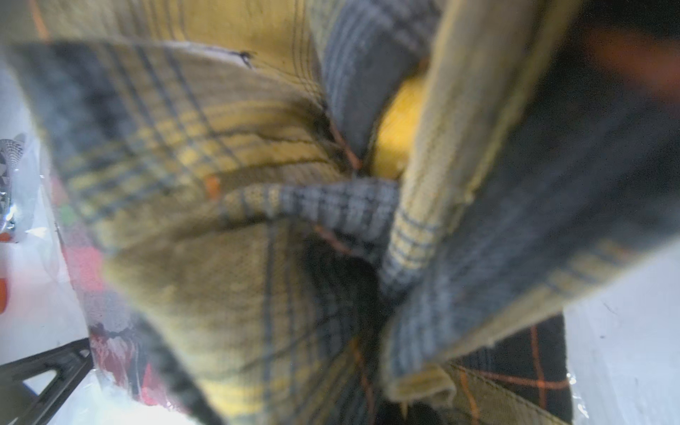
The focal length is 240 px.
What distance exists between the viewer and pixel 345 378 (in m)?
0.054

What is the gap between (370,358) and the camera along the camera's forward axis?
58mm

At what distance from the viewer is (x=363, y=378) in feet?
0.184

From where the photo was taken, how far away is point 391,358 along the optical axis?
5.6cm

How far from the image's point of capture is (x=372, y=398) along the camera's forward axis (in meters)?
0.056

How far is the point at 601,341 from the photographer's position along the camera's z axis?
94 millimetres
